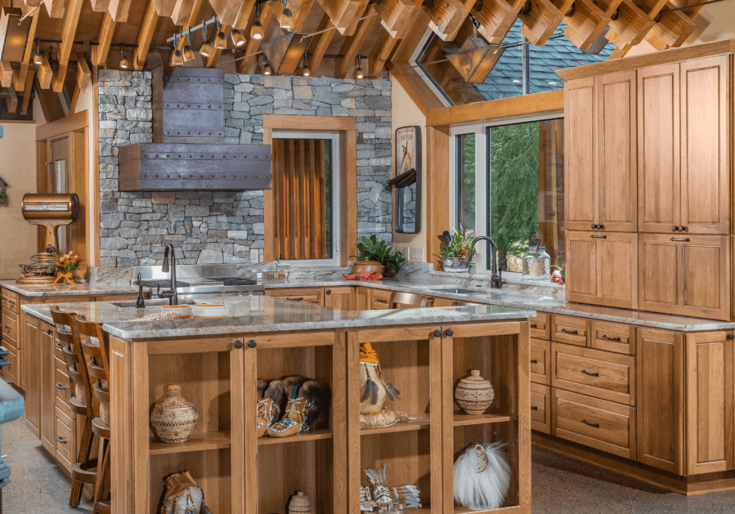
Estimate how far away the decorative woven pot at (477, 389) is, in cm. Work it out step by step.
Endpoints: (460, 379), (488, 407)
True size ≈ 18.4 cm
Apparent size = √((488 − 460)² + (407 − 379)²) = 40 px
Focal length ≈ 800 px
Depth = focal length × true size ÷ apparent size = 800 × 18.4 ÷ 40 = 368.0 cm
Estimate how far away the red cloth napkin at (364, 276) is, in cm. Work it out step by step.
Endpoints: (342, 276), (382, 276)
True size ≈ 38.6 cm
Apparent size = 382 − 342 = 40 px
Depth = focal length × true size ÷ apparent size = 800 × 38.6 ÷ 40 = 772.0 cm
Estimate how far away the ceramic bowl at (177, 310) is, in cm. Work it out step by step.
Endpoints: (161, 312), (192, 311)
True size ≈ 15.8 cm
Apparent size = √((192 − 161)² + (312 − 311)²) = 31 px
Depth = focal length × true size ÷ apparent size = 800 × 15.8 ÷ 31 = 407.7 cm
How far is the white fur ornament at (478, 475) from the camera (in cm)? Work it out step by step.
Endpoints: (482, 441), (482, 509)
True size ≈ 31.9 cm
Apparent size = 509 − 441 = 68 px
Depth = focal length × true size ÷ apparent size = 800 × 31.9 ÷ 68 = 375.3 cm
